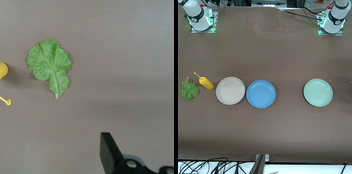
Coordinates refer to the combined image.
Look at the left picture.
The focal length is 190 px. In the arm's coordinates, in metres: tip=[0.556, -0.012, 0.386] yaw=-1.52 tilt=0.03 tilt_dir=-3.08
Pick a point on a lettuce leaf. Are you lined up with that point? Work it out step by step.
Lettuce leaf: at (49, 65)
Spot straight below the gripper: (53, 70)
Offset right in the image ~ -0.012 m
Offset up in the image ~ 0.014 m
Image right, in the arm's axes = (cos(yaw), sin(yaw)) = (cos(-1.52), sin(-1.52)) = (0.051, -0.999)
Image up, in the arm's axes = (-sin(yaw), cos(yaw)) = (0.999, 0.051)
Move = offset right * image right + offset up * image up = -0.012 * (0.051, -0.999) + 0.014 * (0.999, 0.051) = (0.013, 0.013) m
New position = tip + move = (0.556, -0.012) + (0.013, 0.013) = (0.569, 0.001) m
Distance to move = sqrt(0.013**2 + 0.013**2) = 0.018 m
Lined up (within 0.02 m)? 0.018 < 0.02, so yes
